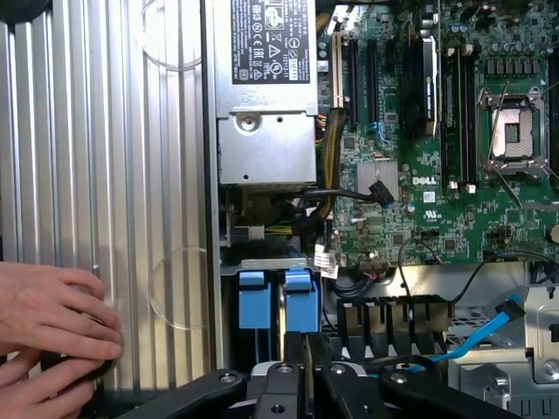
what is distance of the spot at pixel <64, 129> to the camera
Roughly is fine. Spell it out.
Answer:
Three hundred eighty-four millimetres
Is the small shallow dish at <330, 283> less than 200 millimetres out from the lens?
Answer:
Not visible
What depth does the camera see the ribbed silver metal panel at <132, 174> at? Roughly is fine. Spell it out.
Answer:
Three hundred eighty-seven millimetres
